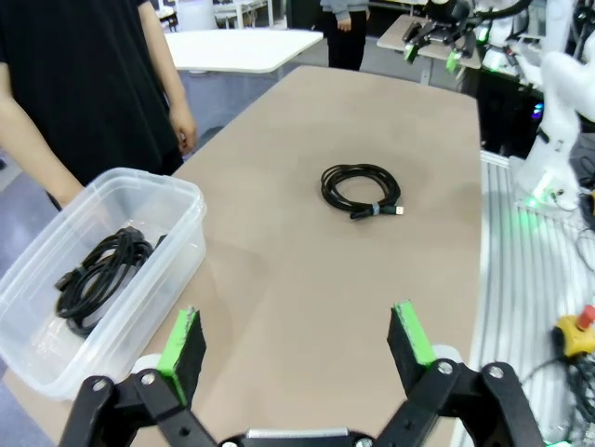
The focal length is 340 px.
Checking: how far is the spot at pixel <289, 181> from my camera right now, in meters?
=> 0.620 meters.
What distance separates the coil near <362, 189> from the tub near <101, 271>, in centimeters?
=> 45.8 centimeters.
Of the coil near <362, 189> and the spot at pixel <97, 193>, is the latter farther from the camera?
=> Nope.
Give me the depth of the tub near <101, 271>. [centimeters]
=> 44.4 centimeters.
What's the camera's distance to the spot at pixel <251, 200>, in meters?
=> 0.589 meters.
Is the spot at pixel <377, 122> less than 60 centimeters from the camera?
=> Nope.
